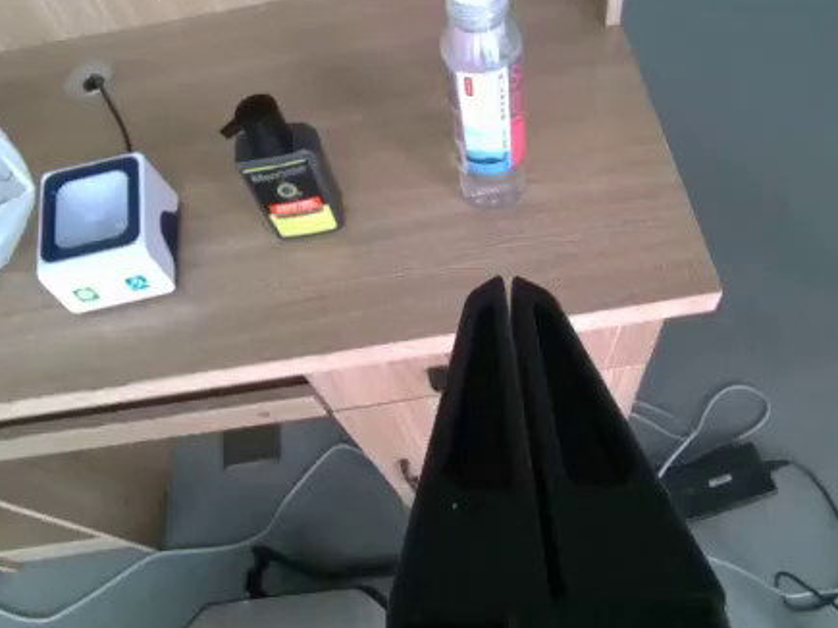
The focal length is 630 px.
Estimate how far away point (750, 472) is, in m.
1.091
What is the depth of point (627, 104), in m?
0.588
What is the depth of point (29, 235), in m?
0.598
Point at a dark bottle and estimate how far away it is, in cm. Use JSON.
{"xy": [286, 176], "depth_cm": 48.8}
